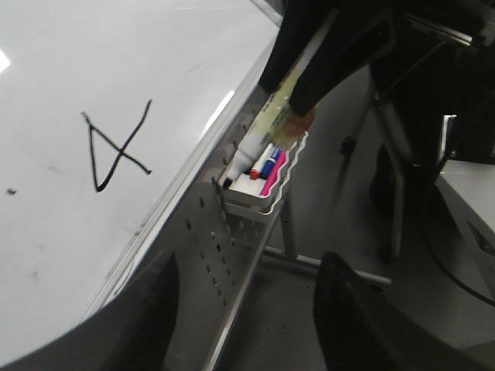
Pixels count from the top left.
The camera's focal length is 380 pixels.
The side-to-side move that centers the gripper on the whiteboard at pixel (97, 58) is 15.3 cm left.
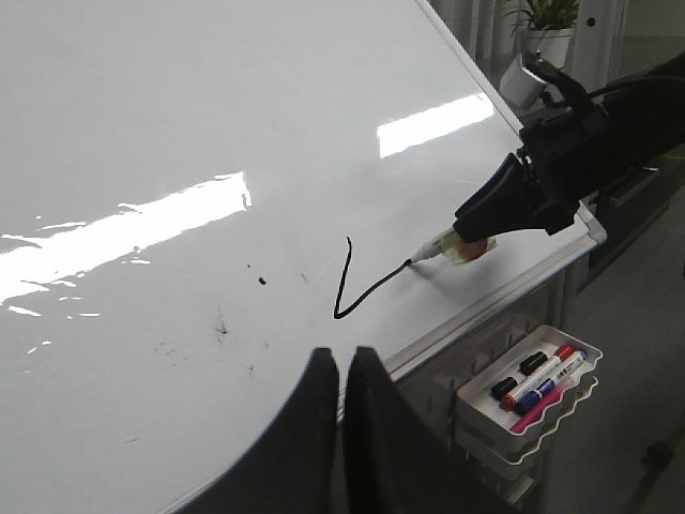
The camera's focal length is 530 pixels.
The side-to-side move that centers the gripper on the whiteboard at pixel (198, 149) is 11.8 cm left.
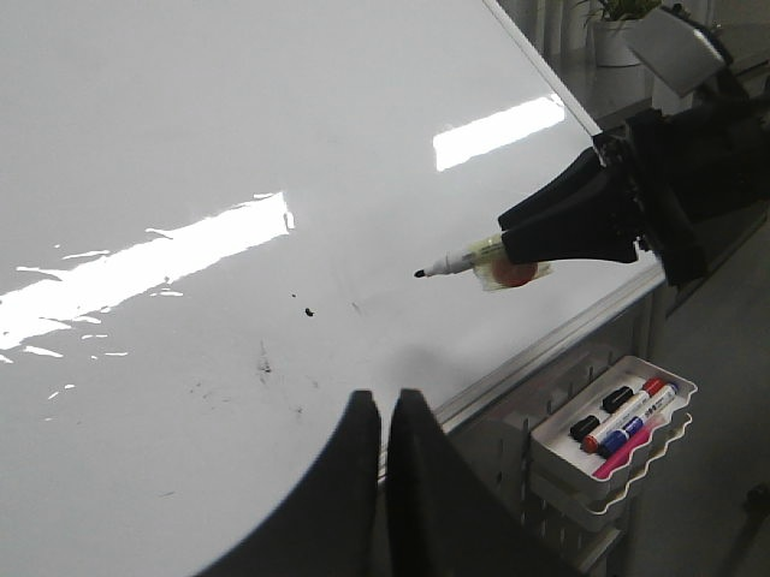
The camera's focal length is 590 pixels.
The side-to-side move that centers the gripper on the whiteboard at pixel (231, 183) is 10.9 cm left.
